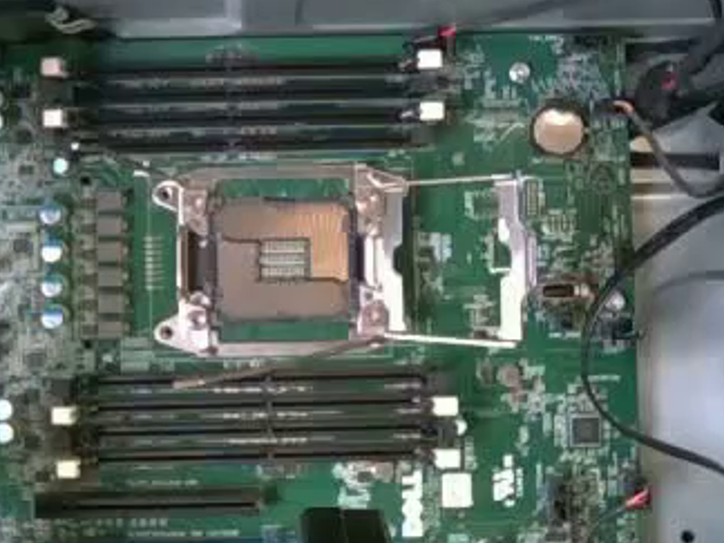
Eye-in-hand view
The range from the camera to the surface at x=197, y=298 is 35.2 cm.
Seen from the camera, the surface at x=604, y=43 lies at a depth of 36.5 cm.
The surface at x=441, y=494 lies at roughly 36.6 cm from the camera.
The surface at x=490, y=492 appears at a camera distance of 36.8 cm.
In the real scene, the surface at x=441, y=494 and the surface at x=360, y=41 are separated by 18.6 cm, point to point.
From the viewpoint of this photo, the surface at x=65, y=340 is 34.9 cm away.
